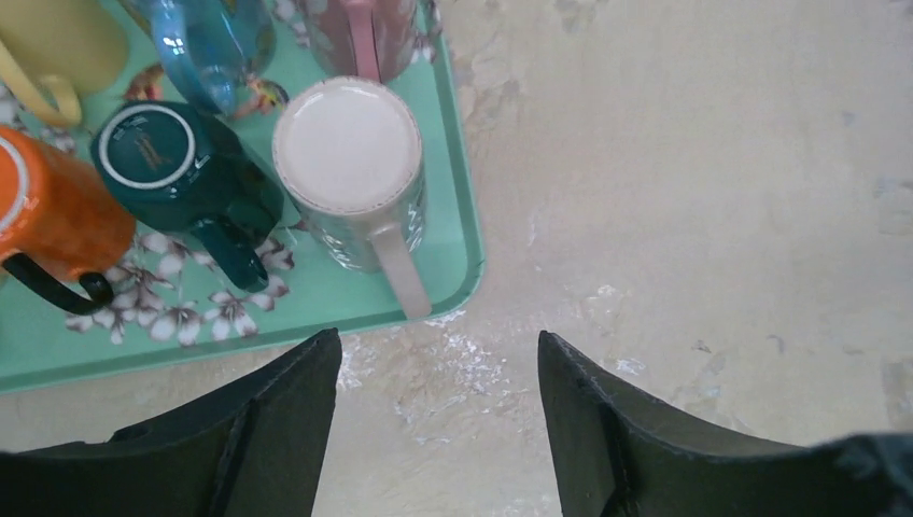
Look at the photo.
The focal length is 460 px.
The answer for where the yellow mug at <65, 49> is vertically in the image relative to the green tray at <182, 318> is up.
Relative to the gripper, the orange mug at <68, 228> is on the left.
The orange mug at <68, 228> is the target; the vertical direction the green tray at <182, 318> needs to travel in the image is up.
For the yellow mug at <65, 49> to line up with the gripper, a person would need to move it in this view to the right.
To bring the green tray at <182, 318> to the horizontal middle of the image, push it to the right.
